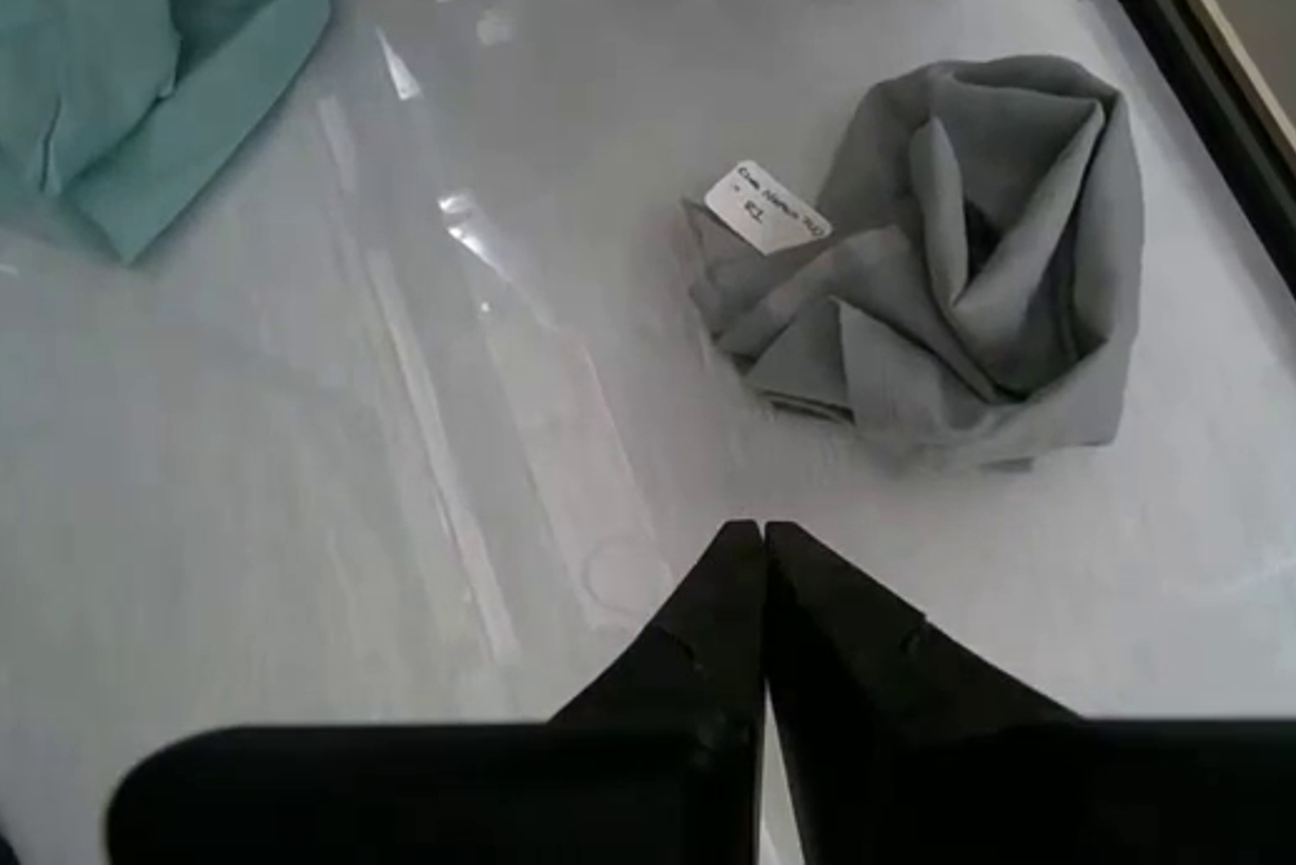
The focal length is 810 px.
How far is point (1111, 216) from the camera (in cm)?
28.1
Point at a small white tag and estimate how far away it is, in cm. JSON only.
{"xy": [773, 221], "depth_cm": 35.0}
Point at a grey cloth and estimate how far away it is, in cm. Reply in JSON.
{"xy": [936, 327], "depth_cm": 29.5}
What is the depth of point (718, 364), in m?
0.348
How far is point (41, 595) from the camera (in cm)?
32.6
